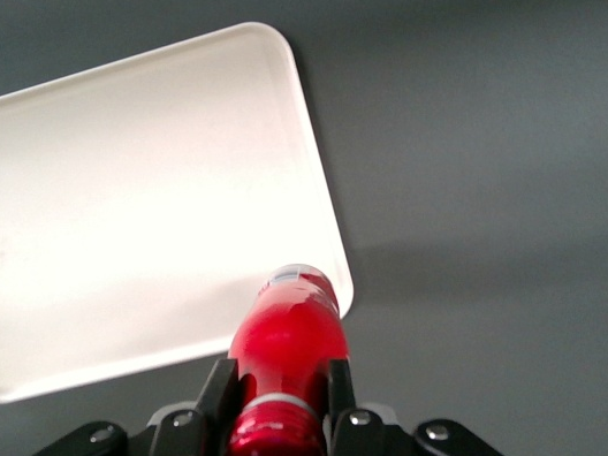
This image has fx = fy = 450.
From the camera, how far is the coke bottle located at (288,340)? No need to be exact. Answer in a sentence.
The coke bottle located at (288,340) sits 156 mm from the camera.
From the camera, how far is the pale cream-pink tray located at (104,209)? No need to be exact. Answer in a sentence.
Relative to the camera, the pale cream-pink tray located at (104,209) sits at a depth of 394 mm.
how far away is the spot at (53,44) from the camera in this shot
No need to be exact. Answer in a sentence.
The distance between the lens and the spot at (53,44) is 376 mm.
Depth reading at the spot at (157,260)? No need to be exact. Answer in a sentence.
The estimated depth of the spot at (157,260) from the camera is 400 mm.
